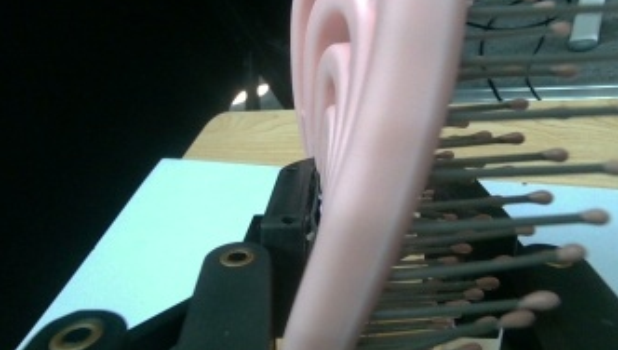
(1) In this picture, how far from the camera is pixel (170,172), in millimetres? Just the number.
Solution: 466
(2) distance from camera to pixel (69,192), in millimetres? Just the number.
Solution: 1007
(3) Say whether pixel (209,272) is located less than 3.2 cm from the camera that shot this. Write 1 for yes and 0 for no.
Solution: 0
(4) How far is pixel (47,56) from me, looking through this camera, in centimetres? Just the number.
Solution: 94.6
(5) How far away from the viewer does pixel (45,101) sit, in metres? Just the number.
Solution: 0.953
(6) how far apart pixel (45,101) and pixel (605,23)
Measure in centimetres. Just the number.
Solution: 149.6
